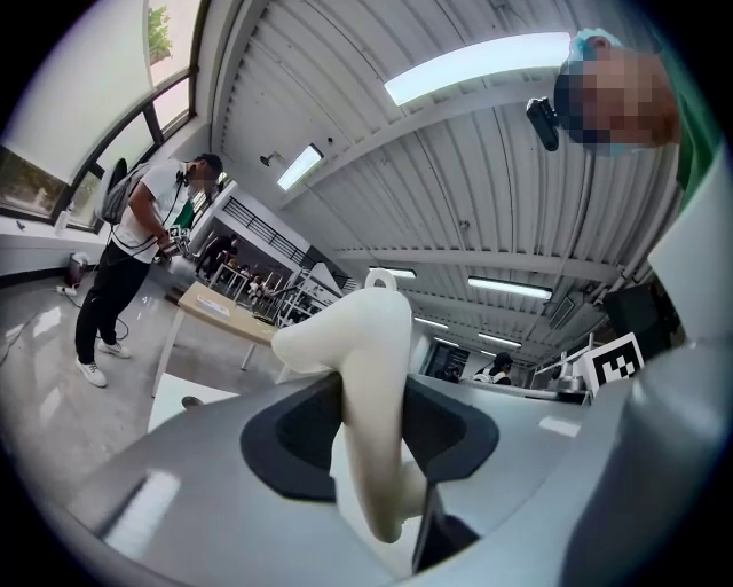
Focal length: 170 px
In terms of depth, which comes first from the camera: the spot at pixel x=442, y=282 or the spot at pixel x=473, y=181?
Answer:
The spot at pixel x=473, y=181.
From the camera's viewpoint, is the spot at pixel x=392, y=137 closer in than the spot at pixel x=426, y=274? Reply YES or NO.
Answer:
YES.
Is the spot at pixel x=450, y=304 located more distant from the camera compared to the spot at pixel x=351, y=225? Reply YES or NO.
Answer:
YES.
Please estimate how far the spot at pixel x=442, y=282 lies from the spot at pixel x=351, y=225.
Answer:
231cm.
How far from the camera would you say the spot at pixel x=292, y=180 is?
Answer:
206cm.
Next, the distance between the spot at pixel x=392, y=137 and the spot at pixel x=426, y=274.
Answer:
286cm.
